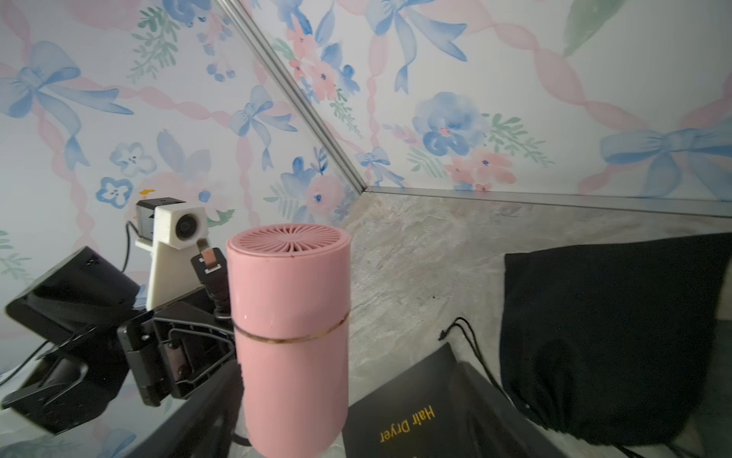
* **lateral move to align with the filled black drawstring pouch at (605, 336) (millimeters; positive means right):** 247
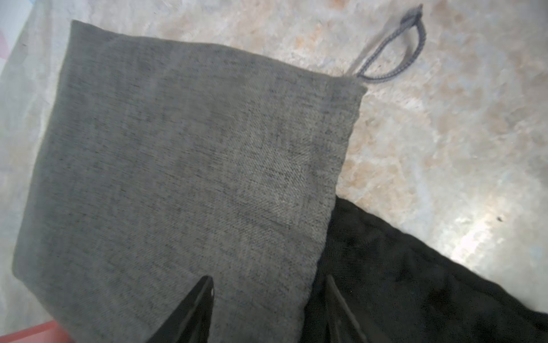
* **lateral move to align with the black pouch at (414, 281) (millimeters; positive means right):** 73
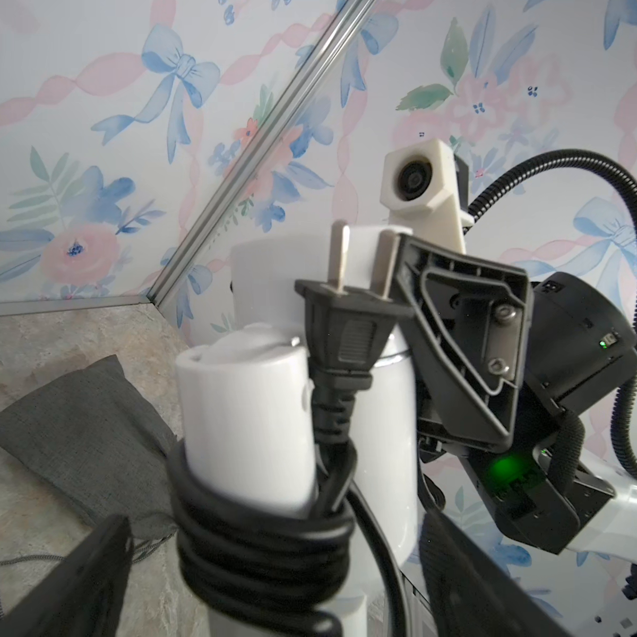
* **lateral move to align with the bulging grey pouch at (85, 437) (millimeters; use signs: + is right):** -211
